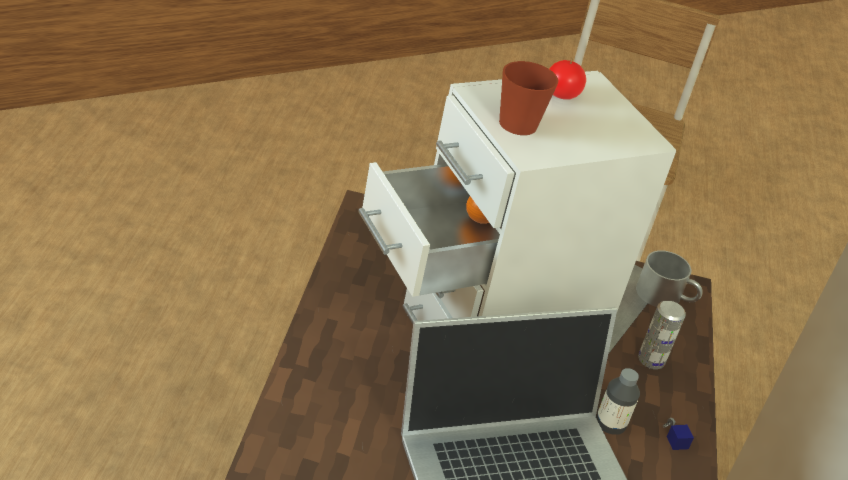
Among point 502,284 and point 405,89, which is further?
point 405,89

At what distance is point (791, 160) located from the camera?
4.666m

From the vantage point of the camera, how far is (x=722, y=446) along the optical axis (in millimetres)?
3319

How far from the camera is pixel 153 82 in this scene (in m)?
4.268

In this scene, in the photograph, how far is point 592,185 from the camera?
1771 millimetres

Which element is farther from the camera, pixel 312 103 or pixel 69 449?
pixel 312 103

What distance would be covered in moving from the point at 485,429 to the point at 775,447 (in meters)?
0.821

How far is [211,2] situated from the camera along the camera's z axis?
164.42 inches

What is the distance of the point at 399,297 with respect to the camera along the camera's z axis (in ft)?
7.097

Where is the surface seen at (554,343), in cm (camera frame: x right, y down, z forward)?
(21.8, 17.3, 188.4)

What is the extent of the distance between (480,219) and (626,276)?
27.5cm

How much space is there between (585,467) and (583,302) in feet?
0.924

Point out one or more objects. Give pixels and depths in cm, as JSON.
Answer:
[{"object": "mug", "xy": [665, 279], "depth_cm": 222.1}, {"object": "block", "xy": [680, 437], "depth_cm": 195.3}]

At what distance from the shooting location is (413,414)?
1.862 meters

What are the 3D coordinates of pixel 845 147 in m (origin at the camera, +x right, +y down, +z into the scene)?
(1.805, -0.396, 4.826)

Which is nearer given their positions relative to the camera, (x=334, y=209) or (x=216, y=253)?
(x=216, y=253)

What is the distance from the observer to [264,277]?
140.35 inches

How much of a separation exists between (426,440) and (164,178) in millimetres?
2258
